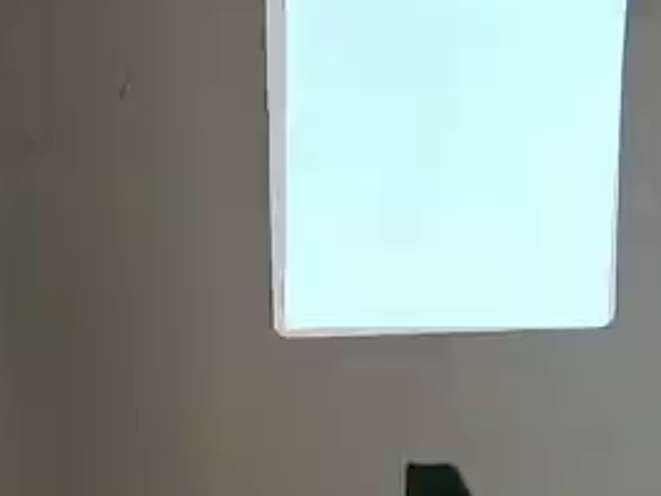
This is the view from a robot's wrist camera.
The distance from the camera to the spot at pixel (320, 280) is 63.9 cm.
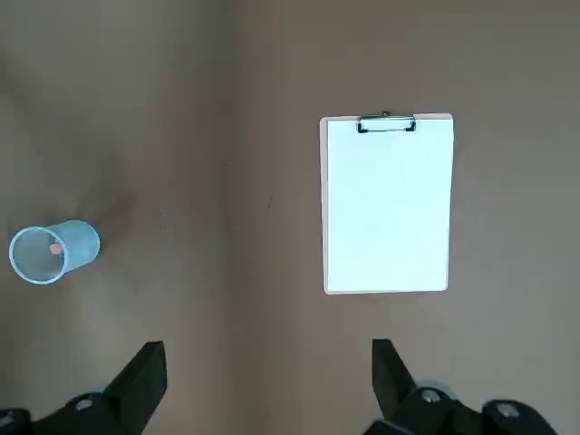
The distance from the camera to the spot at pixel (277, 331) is 64.4 cm.
